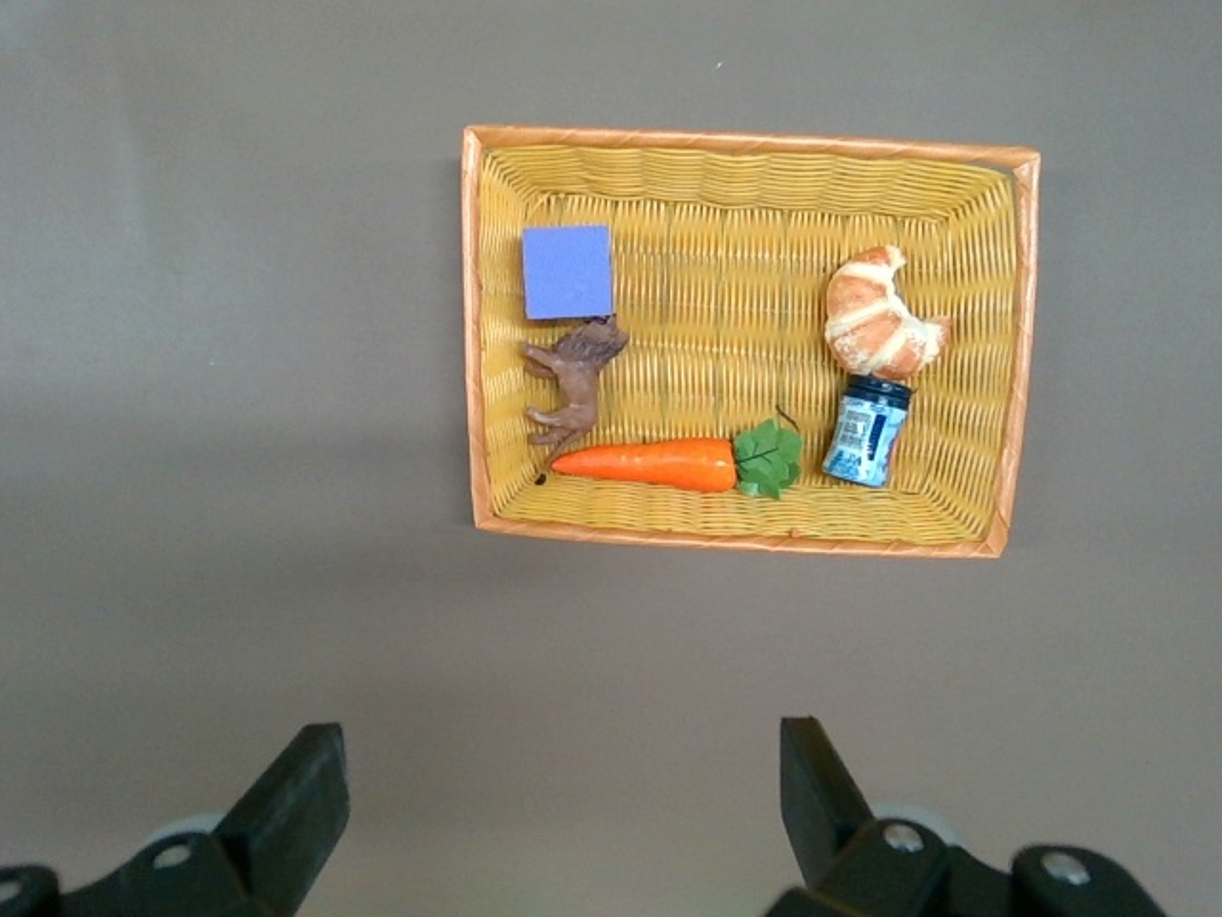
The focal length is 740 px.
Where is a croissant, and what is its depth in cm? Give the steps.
Position in the image: (875, 339)
Edges: (841, 268), (917, 371)
Span in pixels = √((917 − 841)² + (371 − 268)²) = 128 px
Real span ≈ 9.3 cm
Distance from the camera = focal length × real span ÷ span in pixels = 740 × 9.3 ÷ 128 = 53.8 cm
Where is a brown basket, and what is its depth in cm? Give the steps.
Position in the image: (732, 224)
Edges: (466, 332), (1029, 351)
Span in pixels = √((1029 − 466)² + (351 − 332)²) = 563 px
Real span ≈ 39.5 cm
Distance from the camera = focal length × real span ÷ span in pixels = 740 × 39.5 ÷ 563 = 51.9 cm
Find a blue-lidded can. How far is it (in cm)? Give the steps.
Position in the image: (871, 405)
Edges: (853, 482), (882, 379)
Span in pixels = √((882 − 853)² + (482 − 379)²) = 107 px
Real span ≈ 7.9 cm
Distance from the camera = focal length × real span ÷ span in pixels = 740 × 7.9 ÷ 107 = 54.6 cm
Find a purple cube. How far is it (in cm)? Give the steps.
Position in the image: (566, 258)
Edges: (566, 228), (569, 318)
Span in pixels = √((569 − 566)² + (318 − 228)²) = 90 px
Real span ≈ 6.0 cm
Distance from the camera = focal length × real span ÷ span in pixels = 740 × 6.0 ÷ 90 = 49.3 cm
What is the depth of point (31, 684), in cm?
63.3
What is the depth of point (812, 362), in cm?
57.7
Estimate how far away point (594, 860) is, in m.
0.644
